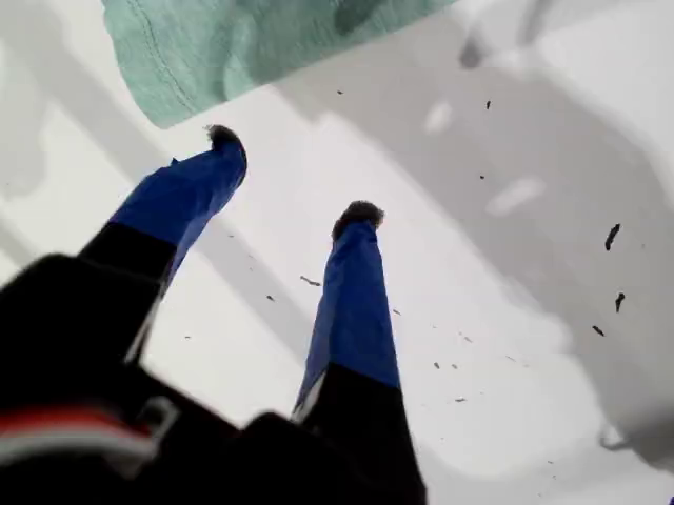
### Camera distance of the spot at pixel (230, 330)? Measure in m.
Roughly 0.299m

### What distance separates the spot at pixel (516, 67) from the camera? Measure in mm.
Roughly 152mm

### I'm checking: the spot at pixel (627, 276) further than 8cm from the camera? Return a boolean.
True

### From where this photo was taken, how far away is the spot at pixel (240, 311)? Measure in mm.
Roughly 283mm

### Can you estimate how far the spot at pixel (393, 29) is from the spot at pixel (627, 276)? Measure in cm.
Roughly 11.7cm

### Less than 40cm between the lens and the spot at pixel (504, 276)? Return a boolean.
True

